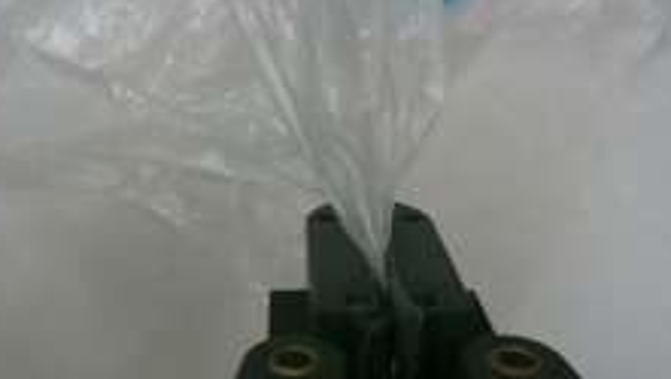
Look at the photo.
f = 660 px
viewer distance to the spot at pixel (654, 319) ... 16 cm
viewer distance to the spot at pixel (68, 207) ... 19 cm
the spot at pixel (77, 68) or the spot at pixel (508, 371) in front ... the spot at pixel (508, 371)
3D distance between the spot at pixel (77, 68) and the spot at pixel (605, 13) ... 16 cm
the spot at pixel (4, 46) depth from viewpoint ... 21 cm
